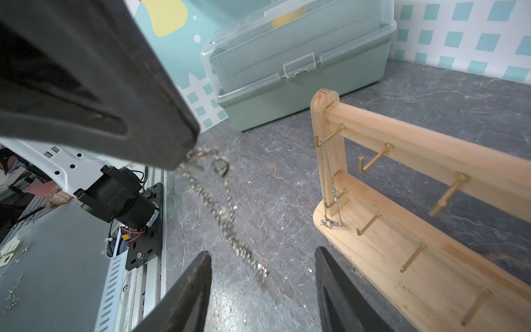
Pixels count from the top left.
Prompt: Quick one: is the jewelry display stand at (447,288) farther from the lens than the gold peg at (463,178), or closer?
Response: Farther.

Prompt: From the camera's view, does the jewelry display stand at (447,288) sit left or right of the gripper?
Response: Right.

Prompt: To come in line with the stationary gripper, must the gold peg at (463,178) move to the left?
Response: Yes.

